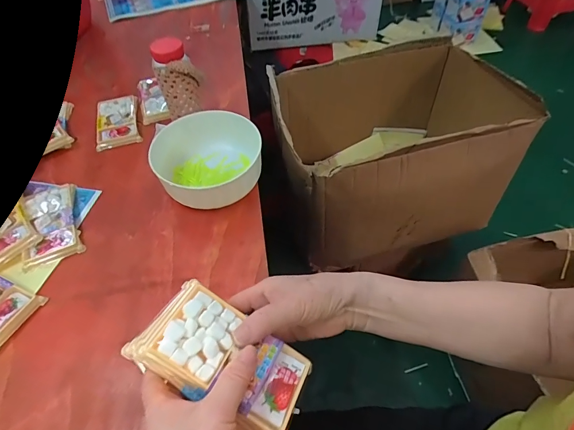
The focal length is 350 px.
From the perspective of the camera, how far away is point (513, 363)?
0.34 m

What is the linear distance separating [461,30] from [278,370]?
2472 millimetres

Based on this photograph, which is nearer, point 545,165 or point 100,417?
point 100,417

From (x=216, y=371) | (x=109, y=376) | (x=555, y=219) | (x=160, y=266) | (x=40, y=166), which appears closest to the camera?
(x=216, y=371)

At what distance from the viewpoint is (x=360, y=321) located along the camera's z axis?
344 millimetres

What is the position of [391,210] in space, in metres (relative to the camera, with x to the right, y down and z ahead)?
(0.227, -0.009, 0.757)

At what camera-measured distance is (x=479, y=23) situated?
2.16 m

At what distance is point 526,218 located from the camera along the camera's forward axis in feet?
4.74

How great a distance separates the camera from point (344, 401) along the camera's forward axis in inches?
38.41

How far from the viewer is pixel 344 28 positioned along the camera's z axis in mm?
1411

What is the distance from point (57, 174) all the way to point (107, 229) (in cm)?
16.0

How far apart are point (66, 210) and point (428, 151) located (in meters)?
0.61

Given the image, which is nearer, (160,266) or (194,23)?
(160,266)

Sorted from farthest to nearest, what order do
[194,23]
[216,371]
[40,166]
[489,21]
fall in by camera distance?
[489,21], [194,23], [40,166], [216,371]

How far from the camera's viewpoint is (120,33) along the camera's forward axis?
89.0cm

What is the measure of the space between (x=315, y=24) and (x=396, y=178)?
3.017ft

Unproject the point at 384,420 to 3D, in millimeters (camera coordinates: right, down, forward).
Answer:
(143, 302, 511)

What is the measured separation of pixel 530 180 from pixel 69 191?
166.1cm

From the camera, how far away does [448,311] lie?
34.0 centimetres

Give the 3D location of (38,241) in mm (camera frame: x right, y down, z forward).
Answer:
(-338, 35, 474)

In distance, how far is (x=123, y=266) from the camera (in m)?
0.47

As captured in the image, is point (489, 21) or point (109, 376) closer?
point (109, 376)

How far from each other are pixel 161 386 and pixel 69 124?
573 mm
